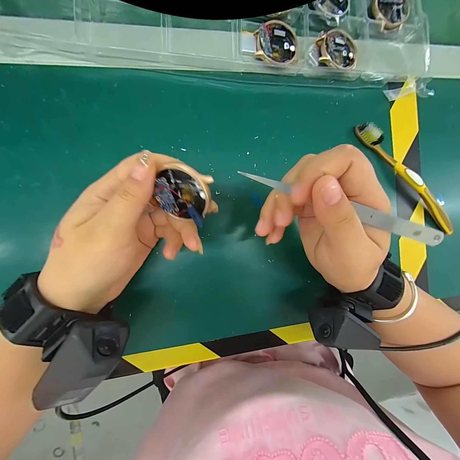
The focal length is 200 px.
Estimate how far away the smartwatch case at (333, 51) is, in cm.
22.5
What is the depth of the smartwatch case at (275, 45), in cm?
21.3
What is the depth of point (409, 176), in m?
0.236
